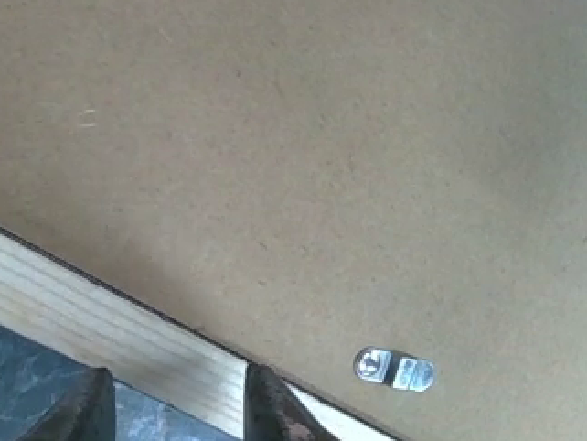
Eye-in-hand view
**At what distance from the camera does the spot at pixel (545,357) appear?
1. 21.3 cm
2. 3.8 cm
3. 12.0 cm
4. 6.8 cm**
1. 21.3 cm

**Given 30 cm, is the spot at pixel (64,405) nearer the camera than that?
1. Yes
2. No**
1. Yes

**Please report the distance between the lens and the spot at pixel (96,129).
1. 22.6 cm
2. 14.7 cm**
2. 14.7 cm

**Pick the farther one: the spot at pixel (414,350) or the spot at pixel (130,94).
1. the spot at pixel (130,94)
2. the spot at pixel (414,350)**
2. the spot at pixel (414,350)

